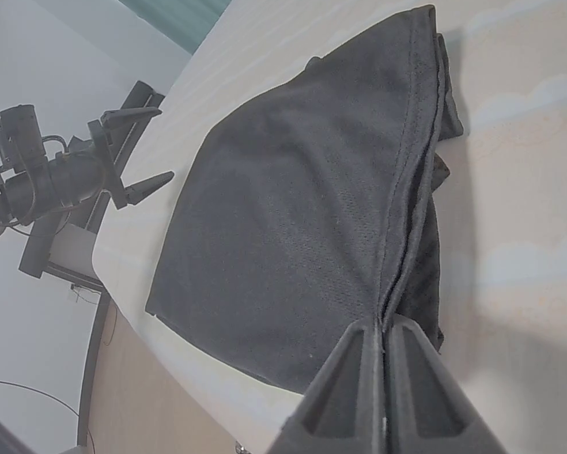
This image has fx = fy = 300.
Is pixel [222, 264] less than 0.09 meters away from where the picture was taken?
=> no
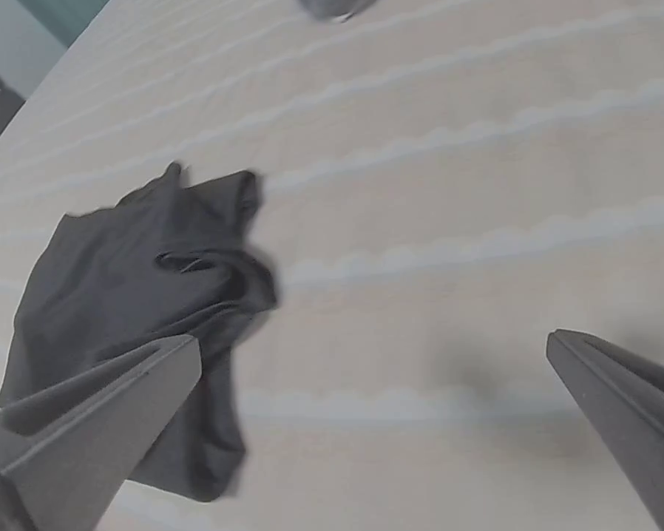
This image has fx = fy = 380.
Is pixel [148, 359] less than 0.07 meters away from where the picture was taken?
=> no
